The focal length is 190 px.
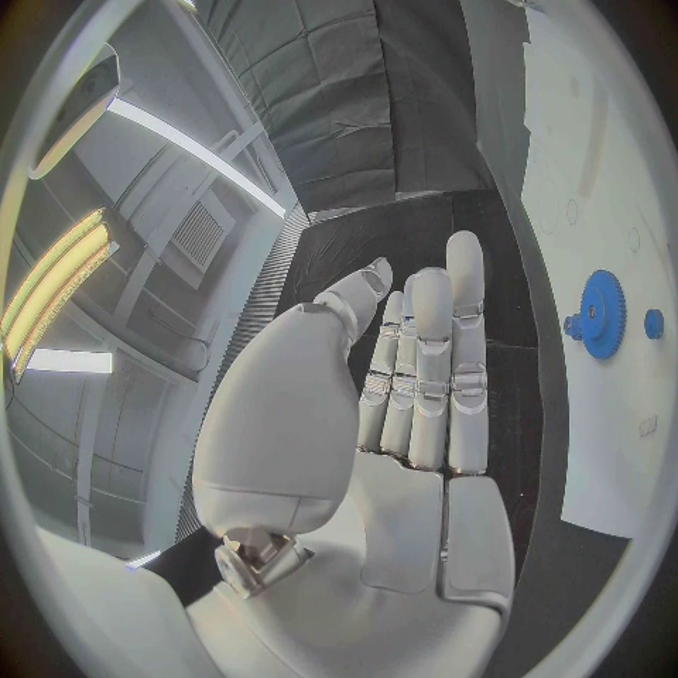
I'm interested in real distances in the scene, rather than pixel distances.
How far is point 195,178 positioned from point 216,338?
103.4 cm

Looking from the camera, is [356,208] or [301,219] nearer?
[356,208]

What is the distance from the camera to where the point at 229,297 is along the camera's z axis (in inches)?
54.98

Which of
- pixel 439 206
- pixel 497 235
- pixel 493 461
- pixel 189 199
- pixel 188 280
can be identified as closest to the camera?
pixel 493 461

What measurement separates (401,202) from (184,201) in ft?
5.02

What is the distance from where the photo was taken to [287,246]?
132.2 cm

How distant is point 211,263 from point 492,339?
2.03 m

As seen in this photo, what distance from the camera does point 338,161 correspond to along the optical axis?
878 millimetres

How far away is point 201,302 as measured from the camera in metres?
1.40

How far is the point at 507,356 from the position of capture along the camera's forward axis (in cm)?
55.9

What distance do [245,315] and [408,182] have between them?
1.21 m

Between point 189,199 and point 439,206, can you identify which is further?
point 189,199

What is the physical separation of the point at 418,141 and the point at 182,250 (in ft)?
5.71

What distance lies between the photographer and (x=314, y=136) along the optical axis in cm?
78.6

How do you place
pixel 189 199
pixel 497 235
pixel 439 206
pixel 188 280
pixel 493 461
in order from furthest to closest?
pixel 188 280 > pixel 189 199 > pixel 439 206 > pixel 497 235 > pixel 493 461

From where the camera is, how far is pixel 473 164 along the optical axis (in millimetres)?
638

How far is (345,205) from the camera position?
111.0 cm

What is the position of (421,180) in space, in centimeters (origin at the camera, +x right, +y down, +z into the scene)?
(41.2, -67.0, 82.1)

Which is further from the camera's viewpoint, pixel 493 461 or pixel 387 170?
pixel 387 170

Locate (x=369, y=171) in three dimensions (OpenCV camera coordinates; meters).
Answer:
(0.144, -0.725, 0.875)

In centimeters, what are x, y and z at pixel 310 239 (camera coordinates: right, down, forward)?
(-21.6, -54.1, 120.4)

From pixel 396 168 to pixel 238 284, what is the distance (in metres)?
1.35

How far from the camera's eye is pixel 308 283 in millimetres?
1044
